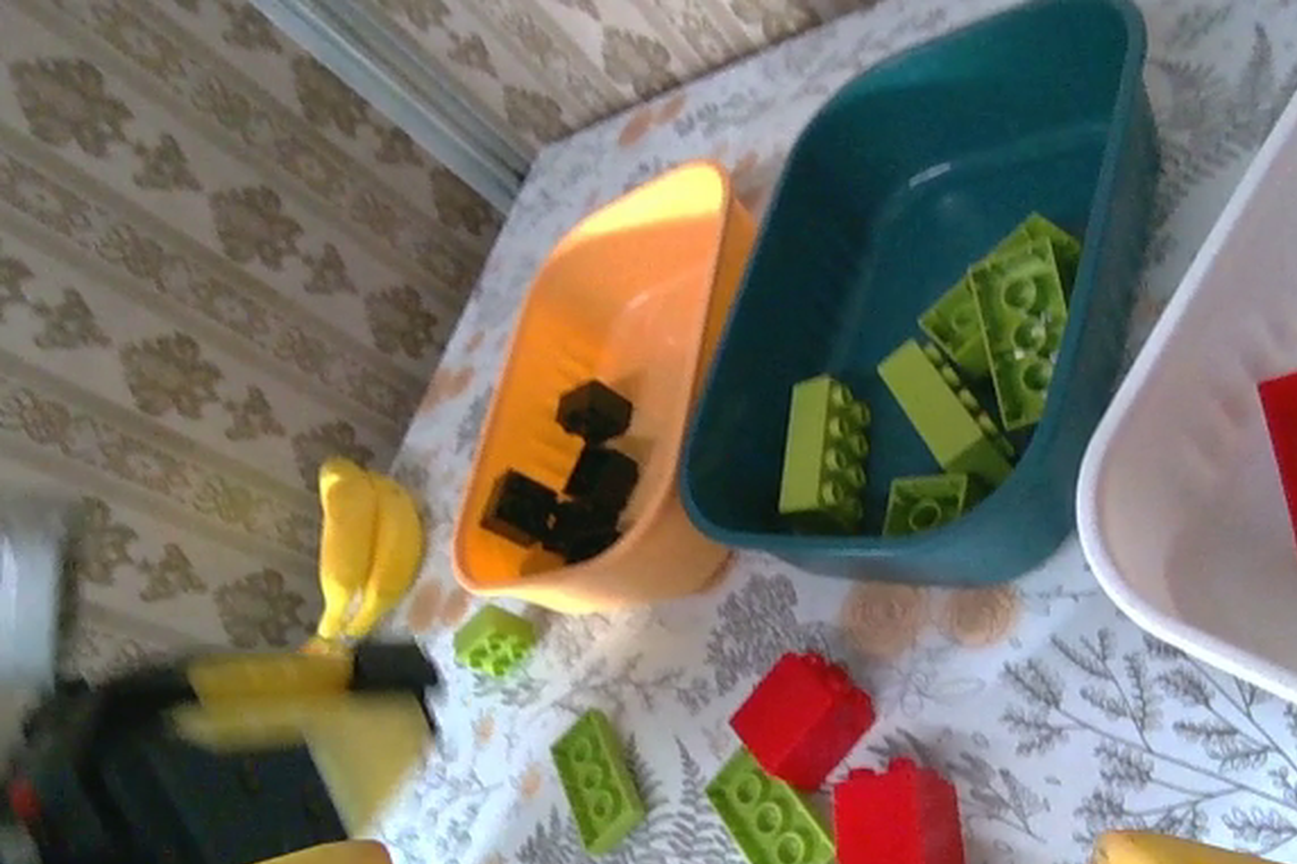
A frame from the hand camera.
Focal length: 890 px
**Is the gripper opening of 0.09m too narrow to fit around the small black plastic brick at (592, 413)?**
nope

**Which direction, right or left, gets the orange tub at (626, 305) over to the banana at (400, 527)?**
left

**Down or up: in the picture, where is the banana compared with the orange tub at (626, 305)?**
down

